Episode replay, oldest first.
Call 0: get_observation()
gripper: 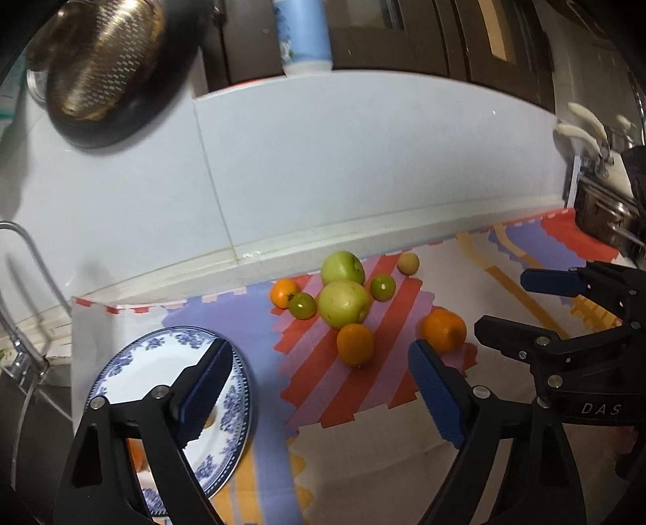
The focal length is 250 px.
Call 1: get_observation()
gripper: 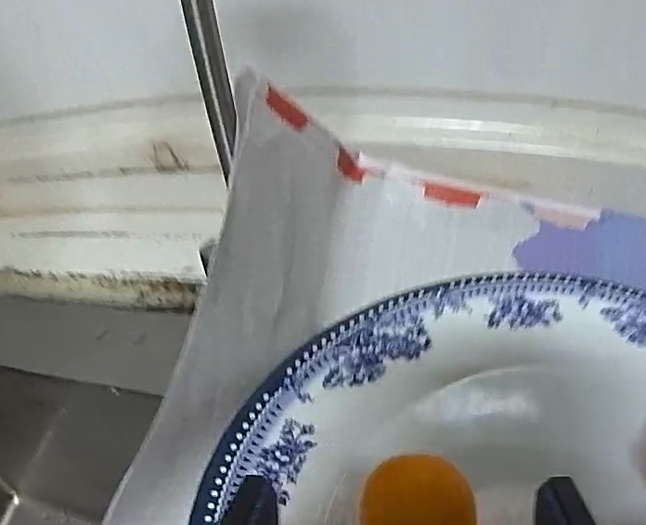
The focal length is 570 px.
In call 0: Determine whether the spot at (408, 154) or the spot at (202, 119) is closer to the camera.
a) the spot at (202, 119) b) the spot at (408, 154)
a

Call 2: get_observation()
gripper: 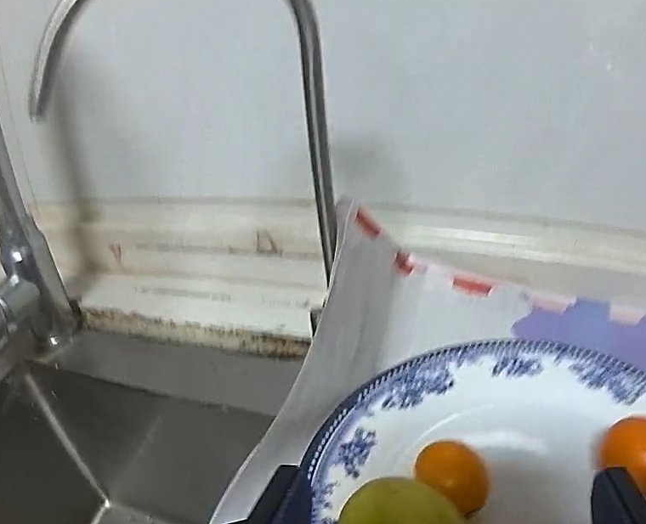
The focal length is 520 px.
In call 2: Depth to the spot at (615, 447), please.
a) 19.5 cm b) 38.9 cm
a

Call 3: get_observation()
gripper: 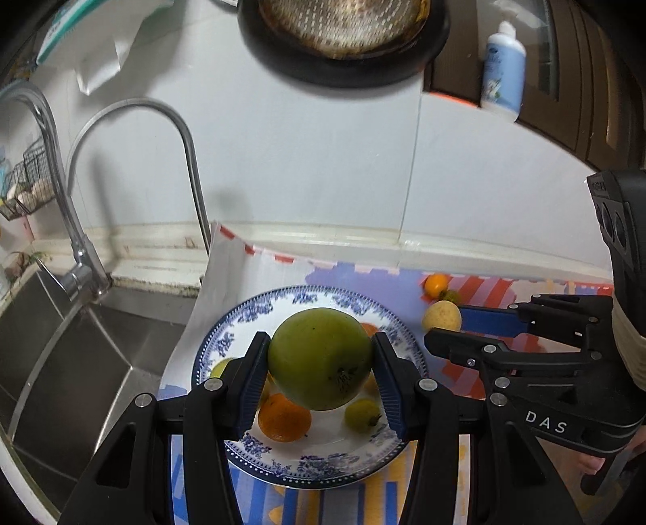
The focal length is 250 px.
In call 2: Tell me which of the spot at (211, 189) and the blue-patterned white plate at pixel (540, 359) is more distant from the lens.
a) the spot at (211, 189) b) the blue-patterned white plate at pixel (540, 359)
a

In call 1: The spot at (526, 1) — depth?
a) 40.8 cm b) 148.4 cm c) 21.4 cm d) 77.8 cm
c

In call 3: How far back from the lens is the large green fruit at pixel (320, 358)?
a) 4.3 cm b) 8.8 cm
b

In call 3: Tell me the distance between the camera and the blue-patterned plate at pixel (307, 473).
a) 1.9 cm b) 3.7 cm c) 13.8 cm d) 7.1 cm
c

